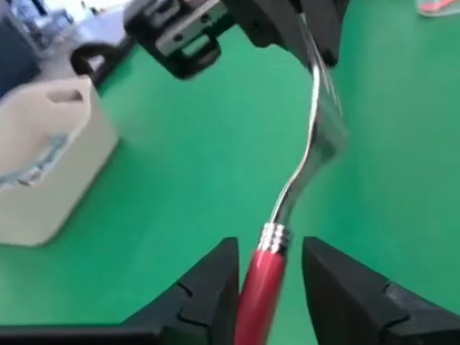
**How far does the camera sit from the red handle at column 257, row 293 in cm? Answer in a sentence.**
From where the picture was taken, the red handle at column 257, row 293 is about 9.9 cm away.

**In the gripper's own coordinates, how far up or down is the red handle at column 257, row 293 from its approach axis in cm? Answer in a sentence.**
From the hand camera's perspective, the red handle at column 257, row 293 is offset from the gripper centerline by 0.5 cm down.

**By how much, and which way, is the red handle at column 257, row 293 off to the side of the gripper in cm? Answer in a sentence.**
Laterally, the red handle at column 257, row 293 lies away from the gripper tips by 0.5 cm left.

